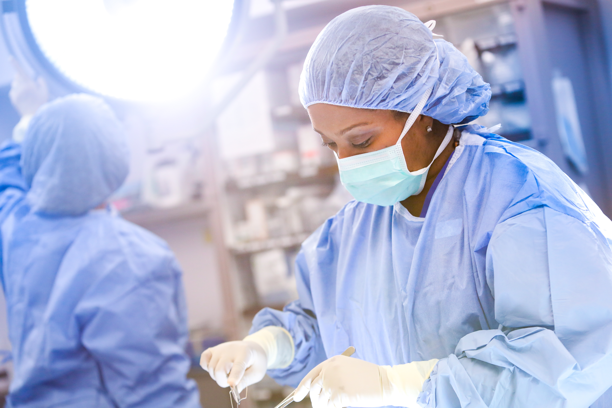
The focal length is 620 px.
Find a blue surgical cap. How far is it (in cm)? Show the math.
Pixel: (391, 68)
Edge pixels: (310, 49), (490, 90)
Span in pixels = √((490 - 310)² + (90 - 49)²) = 185 px
True span ≈ 27.0 cm
Distance from the camera = focal length × true span / span in pixels = 620 × 27.0 / 185 = 90.5 cm
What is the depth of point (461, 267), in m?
0.861
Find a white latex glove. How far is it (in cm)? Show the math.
Pixel: (248, 358)
Edge pixels: (208, 371), (292, 342)
Span in pixels = √((292 - 208)² + (371 - 342)²) = 89 px
True span ≈ 14.5 cm
Distance from the camera = focal length × true span / span in pixels = 620 × 14.5 / 89 = 101.0 cm
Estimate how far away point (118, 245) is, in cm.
136.9
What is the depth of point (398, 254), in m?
0.944
